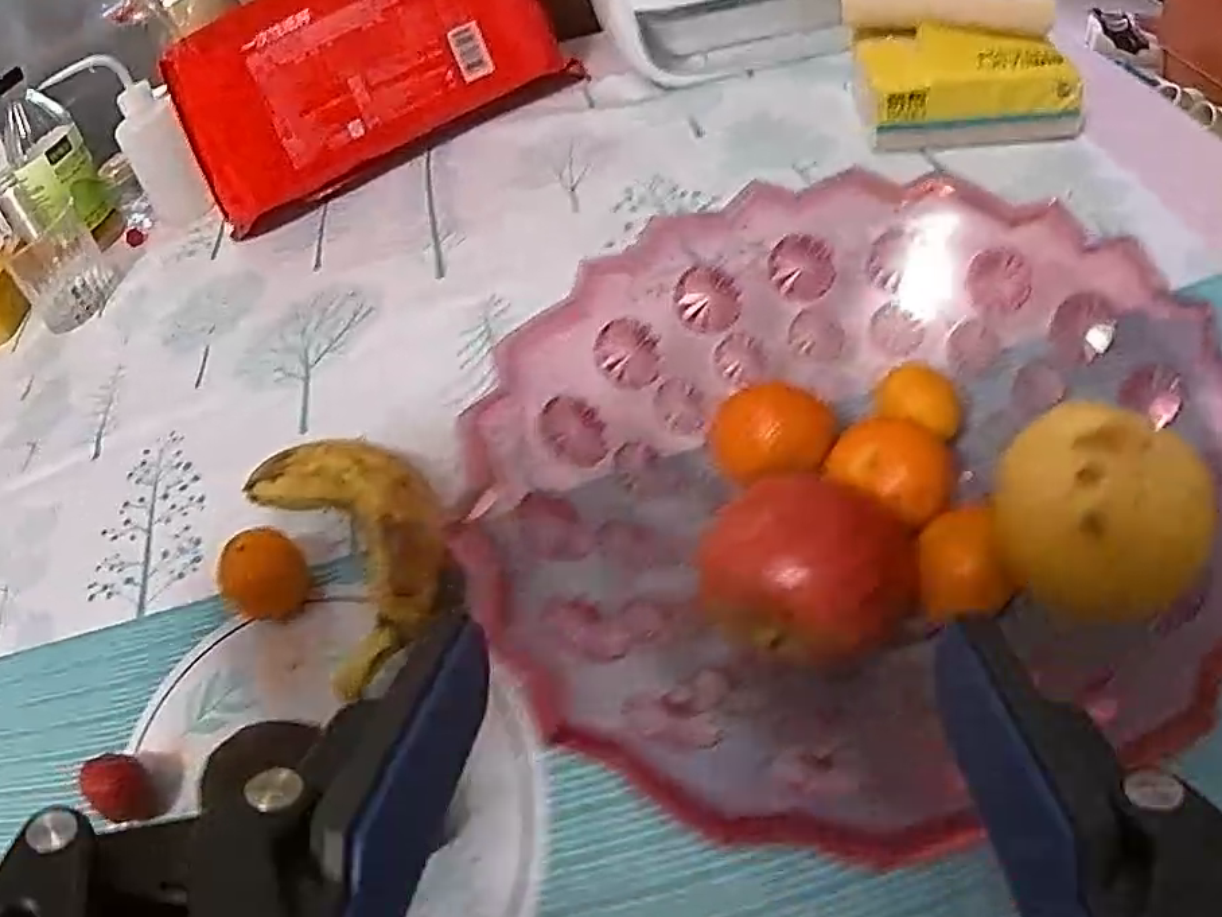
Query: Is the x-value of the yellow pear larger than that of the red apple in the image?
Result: yes
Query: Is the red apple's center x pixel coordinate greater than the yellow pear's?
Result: no
